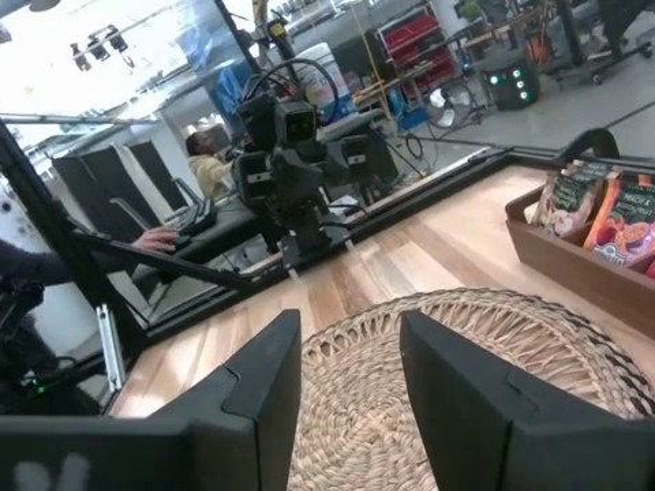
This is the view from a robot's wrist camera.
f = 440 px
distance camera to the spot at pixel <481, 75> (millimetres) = 4379
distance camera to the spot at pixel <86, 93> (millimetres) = 3963
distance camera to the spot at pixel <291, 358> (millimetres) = 84
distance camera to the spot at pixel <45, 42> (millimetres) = 3747
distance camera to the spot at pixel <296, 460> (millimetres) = 348
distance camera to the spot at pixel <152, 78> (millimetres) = 4105
